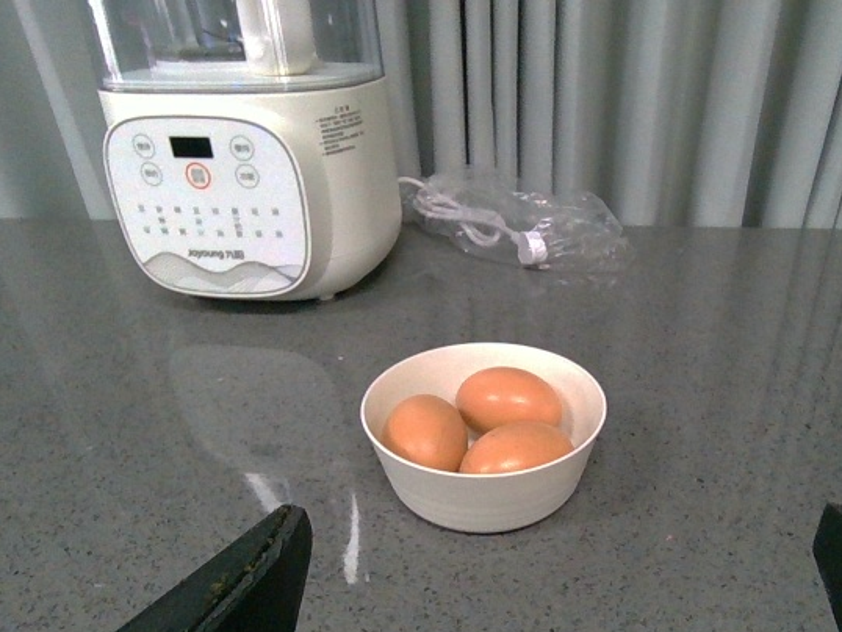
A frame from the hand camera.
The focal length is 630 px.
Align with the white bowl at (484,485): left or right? left
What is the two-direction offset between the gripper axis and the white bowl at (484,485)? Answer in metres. left 0.015 m / down 0.098 m
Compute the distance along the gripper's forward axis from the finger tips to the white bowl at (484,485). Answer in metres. 0.129 m
